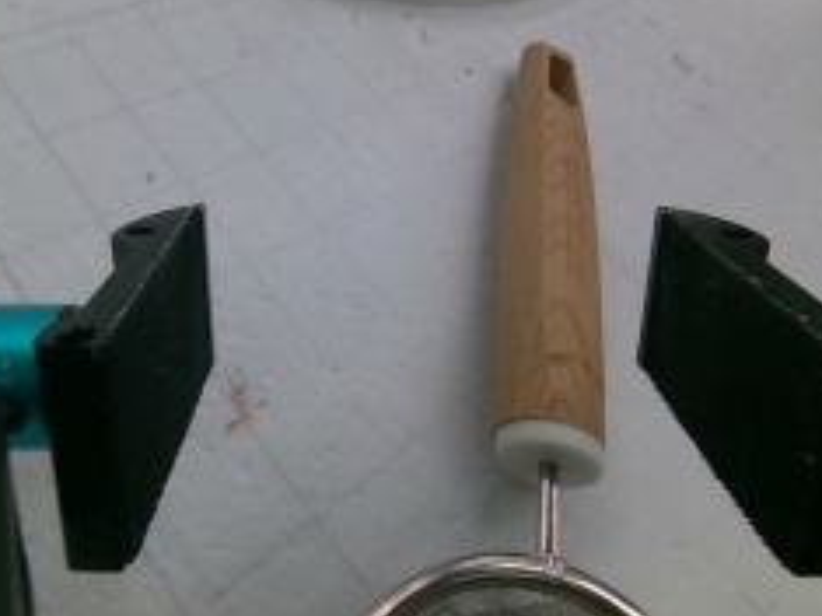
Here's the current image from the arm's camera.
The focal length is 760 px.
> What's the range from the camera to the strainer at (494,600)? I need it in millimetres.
The strainer at (494,600) is at a depth of 121 mm.
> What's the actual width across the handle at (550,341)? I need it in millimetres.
A gripper closing on the handle at (550,341) needs an opening of about 20 mm.
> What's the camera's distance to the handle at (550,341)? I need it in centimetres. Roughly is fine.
The handle at (550,341) appears at a camera distance of 14 cm.
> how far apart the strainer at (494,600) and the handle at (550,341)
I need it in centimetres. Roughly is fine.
Measured point to point, the strainer at (494,600) and the handle at (550,341) are 5 cm apart.
